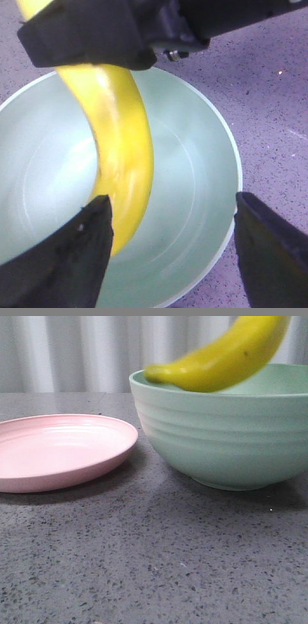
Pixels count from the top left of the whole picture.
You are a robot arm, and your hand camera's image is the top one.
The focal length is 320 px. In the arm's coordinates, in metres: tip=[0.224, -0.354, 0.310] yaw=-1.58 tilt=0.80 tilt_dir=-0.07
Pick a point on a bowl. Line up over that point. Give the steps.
Bowl: at (186, 193)
Spot straight below the gripper: (153, 263)
Gap right in the picture ≈ 0.027 m
Gap up in the picture ≈ 0.062 m
Picture right, in the arm's axes = (cos(yaw), sin(yaw)) = (cos(-1.58), sin(-1.58)) = (-0.009, -1.000)
Picture up, in the arm's axes = (-sin(yaw), cos(yaw)) = (1.000, -0.009)
Move = gap right · picture right + gap up · picture up = 0.027 · (-0.009, -1.000) + 0.062 · (1.000, -0.009) = (0.062, -0.028) m
New position = tip + move = (0.224, -0.354) + (0.062, -0.028) = (0.286, -0.382) m
Distance to move = √(0.062² + (-0.028)²) = 0.068 m
Already lined up (within 0.02 m)? 0.068 ≥ 0.02, so no
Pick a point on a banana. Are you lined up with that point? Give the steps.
Banana: at (122, 147)
Spot straight below the gripper: (153, 263)
Gap right in the picture ≈ -0.025 m
Gap up in the picture ≈ 0.053 m
Picture right, in the arm's axes = (cos(yaw), sin(yaw)) = (cos(-1.58), sin(-1.58)) = (-0.009, -1.000)
Picture up, in the arm's axes = (-sin(yaw), cos(yaw)) = (1.000, -0.009)
Move = gap right · picture right + gap up · picture up = -0.025 · (-0.009, -1.000) + 0.053 · (1.000, -0.009) = (0.053, 0.025) m
New position = tip + move = (0.224, -0.354) + (0.053, 0.025) = (0.277, -0.329) m
Distance to move = √(0.053² + 0.025²) = 0.059 m
Lined up (within 0.02 m)? 0.059 ≥ 0.02, so no
